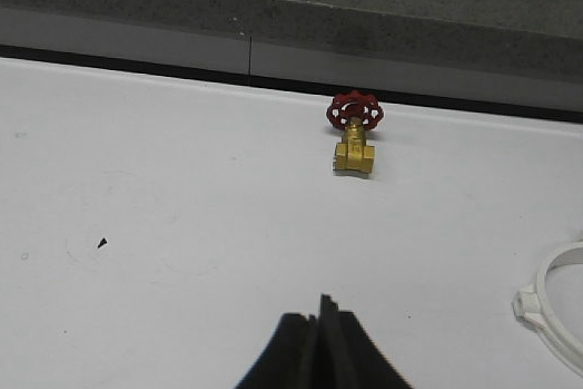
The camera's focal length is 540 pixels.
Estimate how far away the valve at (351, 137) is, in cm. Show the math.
Actual size: about 7.4 cm
Endpoints: (348, 170), (357, 90)
Size in pixels = sqrt((357 - 348)^2 + (170 - 90)^2) = 81 px
Distance from the camera = focal length * actual size / size in pixels = 540 * 7.4 / 81 = 49.3 cm
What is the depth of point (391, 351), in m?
0.367
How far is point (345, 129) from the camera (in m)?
0.502
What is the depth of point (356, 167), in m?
0.480
